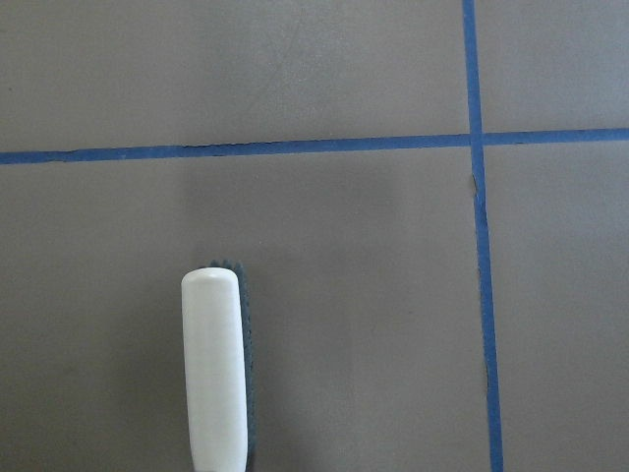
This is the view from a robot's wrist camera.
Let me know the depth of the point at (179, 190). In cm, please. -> 37.0 centimetres
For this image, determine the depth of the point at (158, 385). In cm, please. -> 36.1 centimetres
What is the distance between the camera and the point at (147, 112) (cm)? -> 37.3 centimetres
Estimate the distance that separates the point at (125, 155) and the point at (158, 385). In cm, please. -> 18.7 centimetres
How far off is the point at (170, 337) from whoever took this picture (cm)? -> 36.4 centimetres
